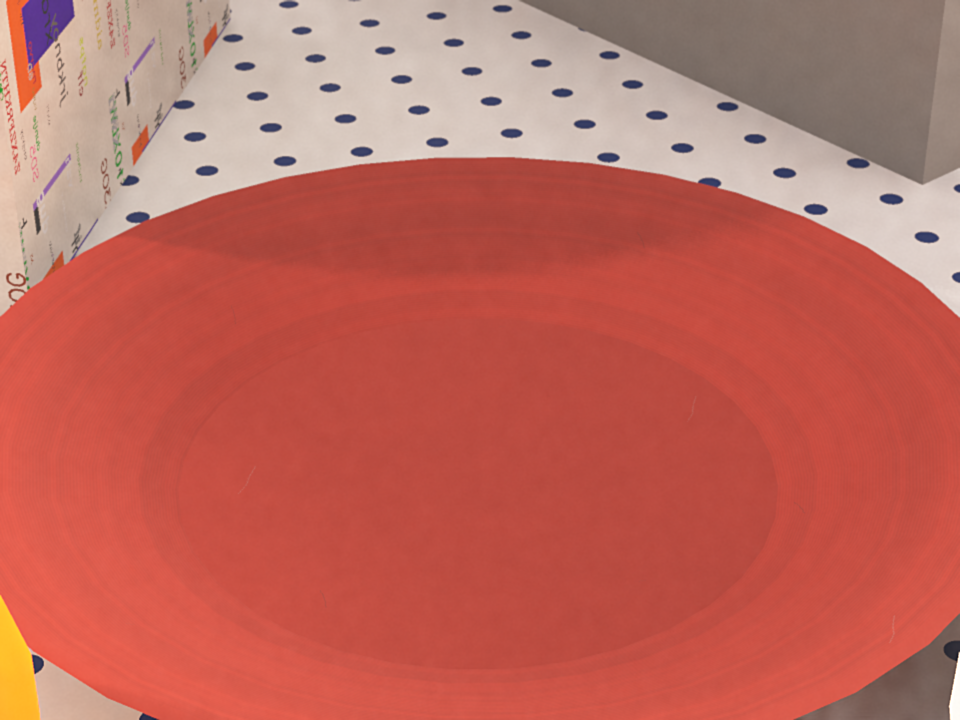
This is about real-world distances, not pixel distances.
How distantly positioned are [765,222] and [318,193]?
91 millimetres

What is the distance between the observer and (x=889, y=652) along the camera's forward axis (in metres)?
0.305

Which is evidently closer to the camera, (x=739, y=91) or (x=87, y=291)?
(x=87, y=291)

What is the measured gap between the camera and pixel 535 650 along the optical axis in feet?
1.081

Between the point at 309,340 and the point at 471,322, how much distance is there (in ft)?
0.106

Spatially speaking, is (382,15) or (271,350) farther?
(382,15)

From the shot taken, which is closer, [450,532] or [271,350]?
[450,532]

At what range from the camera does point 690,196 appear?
42.6 centimetres

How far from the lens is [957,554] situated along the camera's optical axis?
32.7 centimetres

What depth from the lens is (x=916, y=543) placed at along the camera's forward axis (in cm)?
33.5

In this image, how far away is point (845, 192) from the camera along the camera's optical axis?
0.468 meters

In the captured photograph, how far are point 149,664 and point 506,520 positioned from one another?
75 mm

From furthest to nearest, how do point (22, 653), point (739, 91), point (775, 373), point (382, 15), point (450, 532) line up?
point (382, 15)
point (739, 91)
point (775, 373)
point (450, 532)
point (22, 653)

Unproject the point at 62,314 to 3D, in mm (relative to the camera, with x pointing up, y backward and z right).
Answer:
(8, -391, -78)

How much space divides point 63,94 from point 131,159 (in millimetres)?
49

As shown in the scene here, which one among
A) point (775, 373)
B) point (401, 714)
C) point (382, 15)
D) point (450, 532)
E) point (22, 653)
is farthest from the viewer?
point (382, 15)

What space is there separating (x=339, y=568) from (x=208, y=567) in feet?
0.071

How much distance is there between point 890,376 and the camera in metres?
0.378

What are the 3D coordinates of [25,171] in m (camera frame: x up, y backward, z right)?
(0.037, -0.410, -0.089)

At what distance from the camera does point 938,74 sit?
45.6 centimetres

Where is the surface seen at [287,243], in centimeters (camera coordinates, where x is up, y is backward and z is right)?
(2.3, -42.0, -3.9)

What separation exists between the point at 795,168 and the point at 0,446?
0.204m

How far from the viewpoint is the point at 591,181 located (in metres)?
0.433
